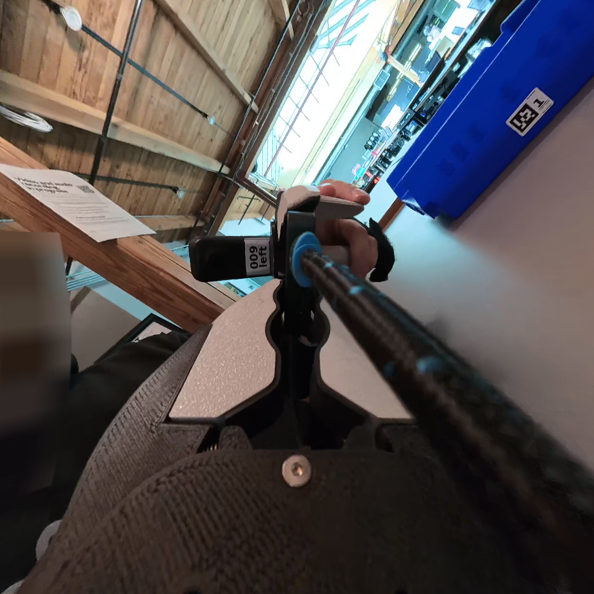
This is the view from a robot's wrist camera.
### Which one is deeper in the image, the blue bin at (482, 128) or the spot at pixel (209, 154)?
the spot at pixel (209, 154)

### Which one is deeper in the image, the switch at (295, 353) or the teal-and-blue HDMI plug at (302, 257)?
the switch

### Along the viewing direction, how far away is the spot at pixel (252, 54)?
403.2 cm

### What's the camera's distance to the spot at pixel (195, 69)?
322.8 cm

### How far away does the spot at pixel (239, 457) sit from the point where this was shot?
5.2 cm

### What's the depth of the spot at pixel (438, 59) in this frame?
350.7 cm

